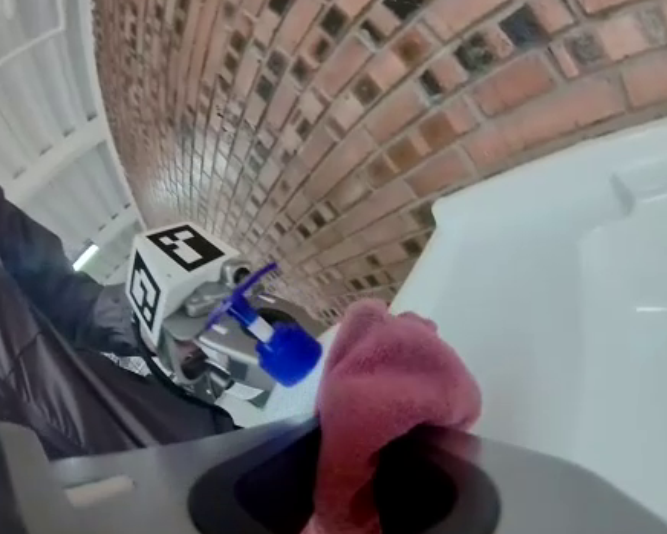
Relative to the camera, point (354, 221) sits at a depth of 583 millimetres.
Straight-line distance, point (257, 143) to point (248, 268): 525 millimetres.
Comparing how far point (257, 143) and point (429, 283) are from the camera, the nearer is point (429, 283).
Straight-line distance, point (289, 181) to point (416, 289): 473 millimetres.
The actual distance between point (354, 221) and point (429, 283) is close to 325 millimetres.
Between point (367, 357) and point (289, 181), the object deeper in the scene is point (289, 181).
